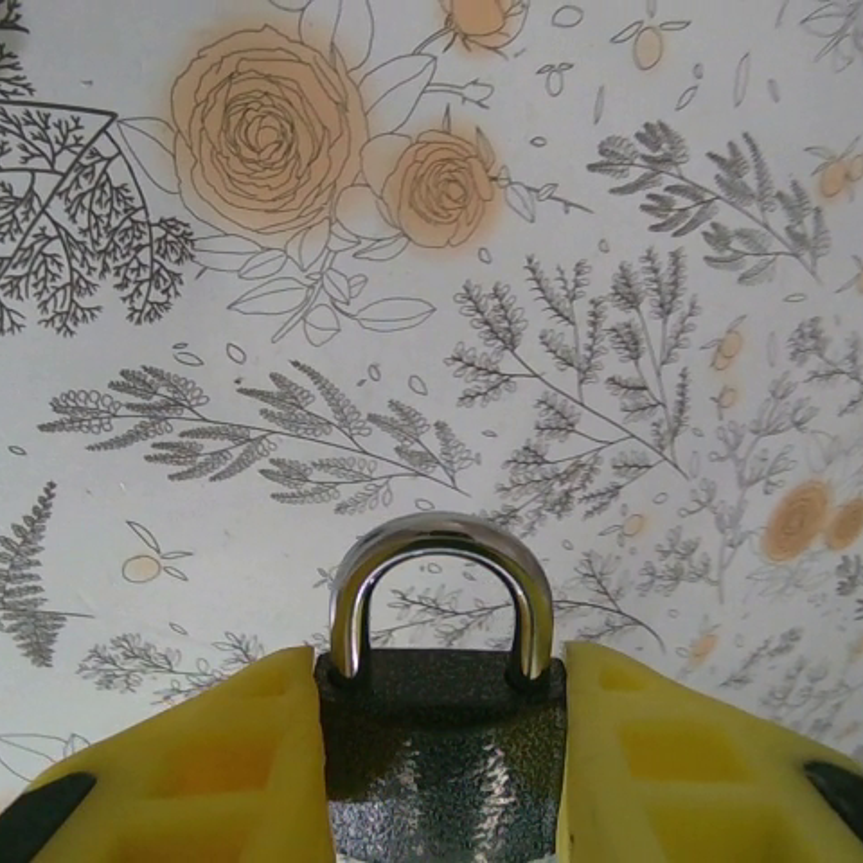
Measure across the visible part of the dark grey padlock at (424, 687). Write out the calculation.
Real span ≈ 2.9 cm
Edge pixels: (319, 687), (565, 687)
Span in the image = 565 - 319 = 246 px
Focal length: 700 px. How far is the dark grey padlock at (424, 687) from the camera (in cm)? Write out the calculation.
Distance from the camera = focal length · real span / span in the image = 700 · 2.9 / 246 = 8.3 cm
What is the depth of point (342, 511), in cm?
18.8
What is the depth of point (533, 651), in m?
0.09
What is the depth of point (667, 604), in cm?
27.6
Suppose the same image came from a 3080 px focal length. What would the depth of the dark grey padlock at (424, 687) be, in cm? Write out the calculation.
Distance from the camera = focal length · real span / span in the image = 3080 · 2.9 / 246 = 36.3 cm
